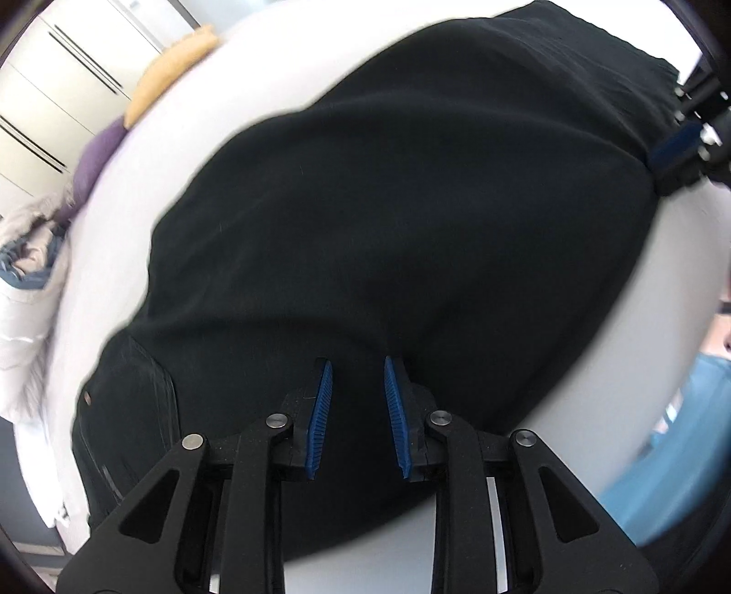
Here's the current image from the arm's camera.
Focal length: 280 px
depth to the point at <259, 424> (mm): 71
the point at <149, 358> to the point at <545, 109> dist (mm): 287
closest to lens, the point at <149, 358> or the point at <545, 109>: point at <545, 109>
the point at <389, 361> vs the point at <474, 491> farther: point at <389, 361>
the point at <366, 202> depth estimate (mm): 120
